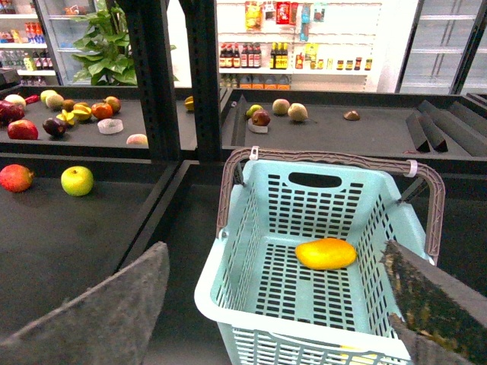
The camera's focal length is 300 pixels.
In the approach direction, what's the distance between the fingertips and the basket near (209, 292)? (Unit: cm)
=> around 17.0 cm
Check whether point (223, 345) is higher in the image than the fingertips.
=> no
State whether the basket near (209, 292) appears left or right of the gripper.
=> left
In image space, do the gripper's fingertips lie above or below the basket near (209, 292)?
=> above
